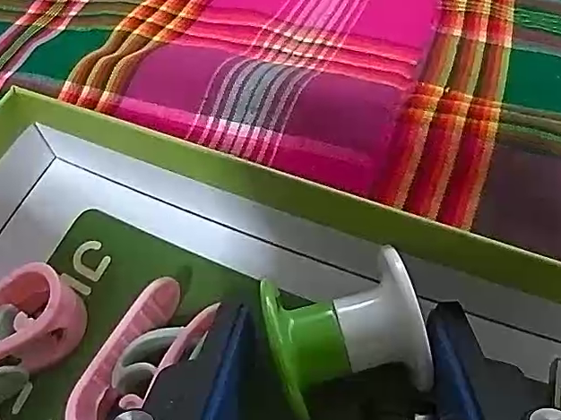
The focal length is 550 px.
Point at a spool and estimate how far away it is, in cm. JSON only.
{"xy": [370, 329], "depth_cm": 11.0}
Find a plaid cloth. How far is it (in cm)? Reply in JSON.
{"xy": [479, 57], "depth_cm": 19.8}
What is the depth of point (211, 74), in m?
0.18
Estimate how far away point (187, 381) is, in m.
0.09
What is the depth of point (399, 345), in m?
0.11
